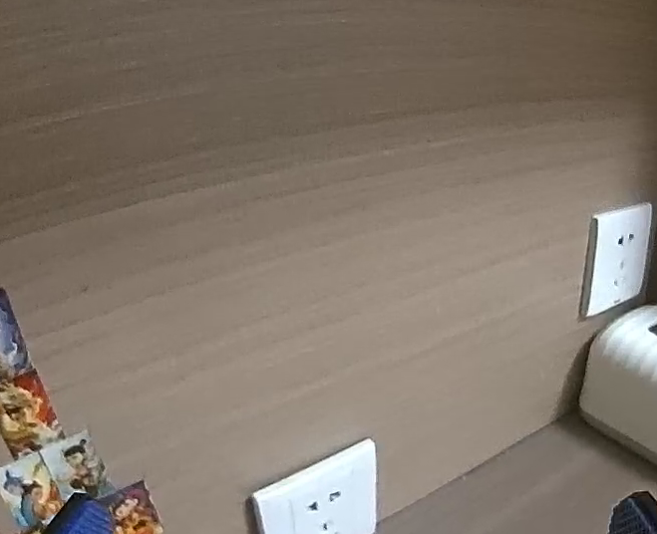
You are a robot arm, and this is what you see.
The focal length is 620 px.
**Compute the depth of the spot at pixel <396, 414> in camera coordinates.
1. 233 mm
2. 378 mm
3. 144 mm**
2

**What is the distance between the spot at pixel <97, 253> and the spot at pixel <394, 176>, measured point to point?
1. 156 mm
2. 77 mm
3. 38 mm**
1

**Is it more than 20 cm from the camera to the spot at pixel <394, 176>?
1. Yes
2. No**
1

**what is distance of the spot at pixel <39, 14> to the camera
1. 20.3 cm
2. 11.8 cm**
1

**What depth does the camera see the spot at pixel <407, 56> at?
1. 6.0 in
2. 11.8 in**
2

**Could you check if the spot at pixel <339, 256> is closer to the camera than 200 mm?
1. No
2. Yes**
1

